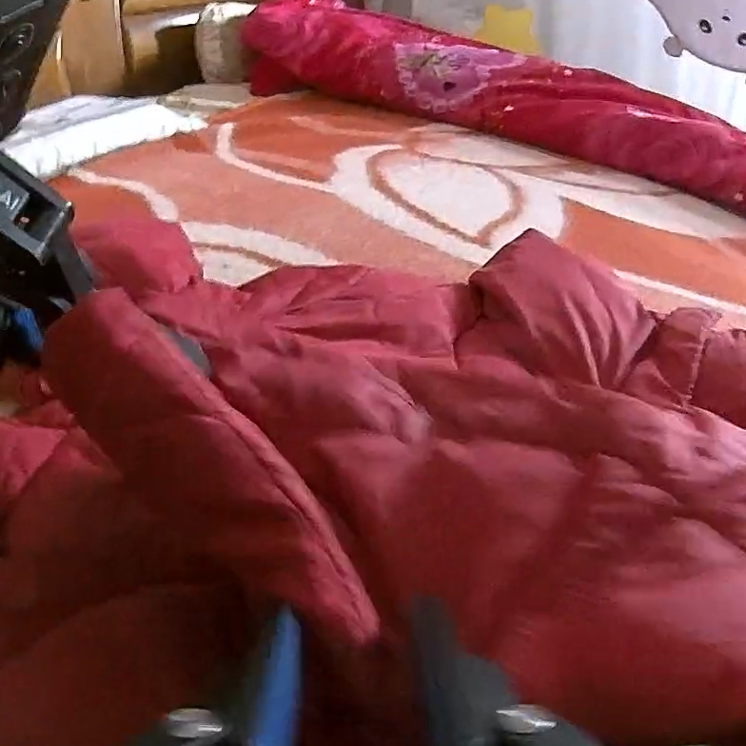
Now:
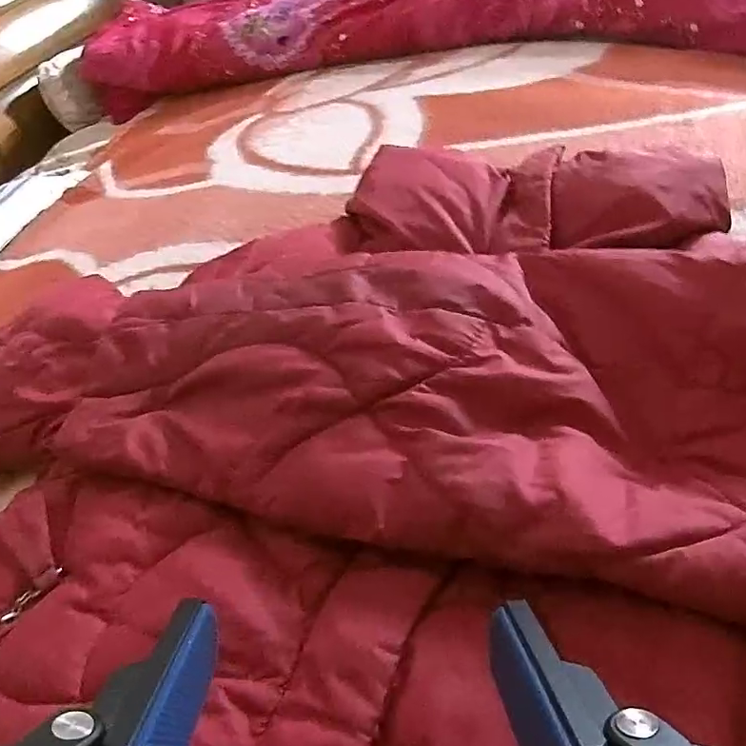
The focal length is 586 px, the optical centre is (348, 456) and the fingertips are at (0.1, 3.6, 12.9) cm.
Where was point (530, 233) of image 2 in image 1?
[667, 393]
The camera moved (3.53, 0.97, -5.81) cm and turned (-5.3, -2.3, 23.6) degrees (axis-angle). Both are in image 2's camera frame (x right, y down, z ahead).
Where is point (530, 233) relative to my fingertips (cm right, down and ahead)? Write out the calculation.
In image 1: (667, 393)
Lens distortion: too large to triangulate
Estimated depth ≈ 31.1 cm
Right of the camera ≈ 10.6 cm
Down from the camera ≈ -13.0 cm
Offset = (right, down, depth) - fingertips = (10.6, -13.0, 31.1) - (0.1, 3.6, 12.9) = (10.5, -16.6, 18.2) cm
Would the fingertips close on that exact spot? no
